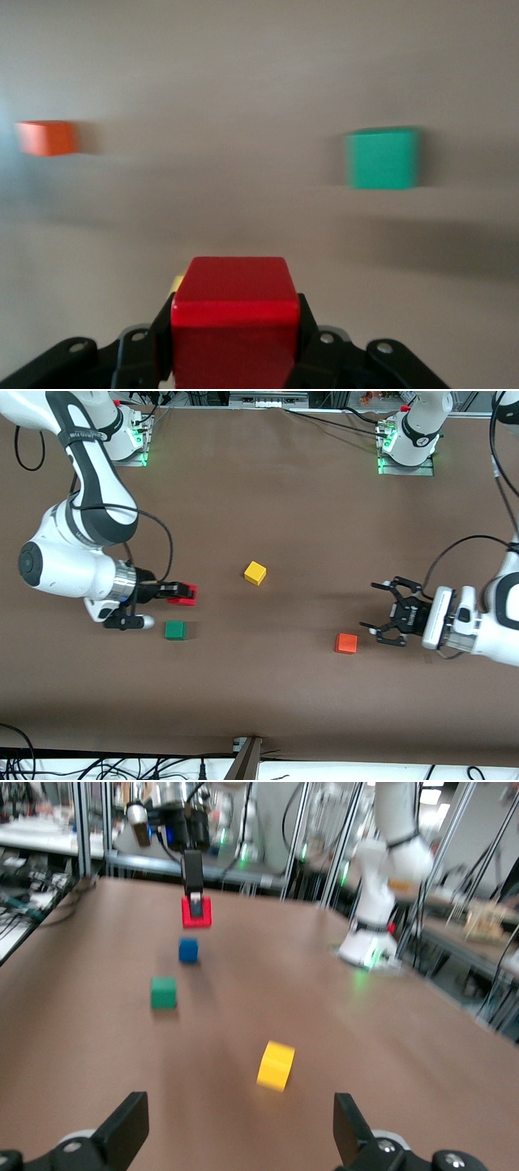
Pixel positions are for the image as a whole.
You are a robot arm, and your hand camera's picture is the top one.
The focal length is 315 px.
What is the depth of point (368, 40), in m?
0.29
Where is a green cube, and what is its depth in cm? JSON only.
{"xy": [383, 159], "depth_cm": 26.1}
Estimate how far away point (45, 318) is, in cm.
71.3
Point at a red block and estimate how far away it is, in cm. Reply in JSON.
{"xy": [231, 320], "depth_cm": 12.4}
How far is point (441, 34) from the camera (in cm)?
26.2
